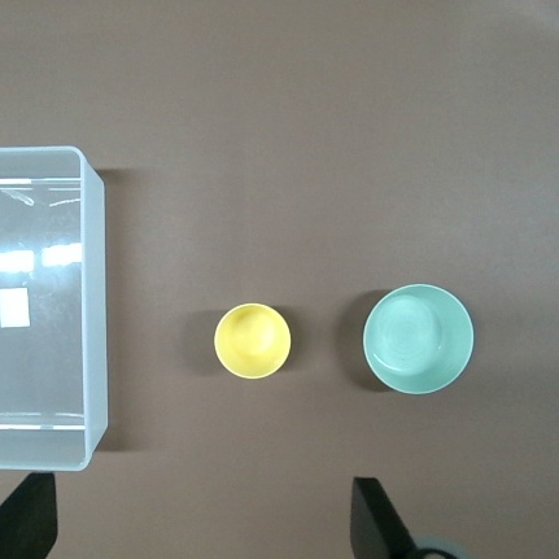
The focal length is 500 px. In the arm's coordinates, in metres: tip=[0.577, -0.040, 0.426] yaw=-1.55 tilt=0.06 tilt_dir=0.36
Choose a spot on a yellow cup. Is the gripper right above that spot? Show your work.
Yellow cup: pixel (252, 341)
Going straight down, the gripper lands at: (234, 364)
Error right in the image ≈ 0.019 m
Error up in the image ≈ 0.020 m
Image right, in the arm's axes = (cos(yaw), sin(yaw)) = (cos(-1.55), sin(-1.55)) = (0.021, -1.000)
Image up, in the arm's axes = (-sin(yaw), cos(yaw)) = (1.000, 0.021)
Move = error right × image right + error up × image up = 0.019 × (0.021, -1.000) + 0.020 × (1.000, 0.021) = (0.020, -0.019) m
New position = tip + move = (0.577, -0.040) + (0.020, -0.019) = (0.597, -0.059) m
Length of the move = √(0.020² + (-0.019)²) = 0.028 m
Lined up (within 0.02 m)? 0.028 ≥ 0.02, so no
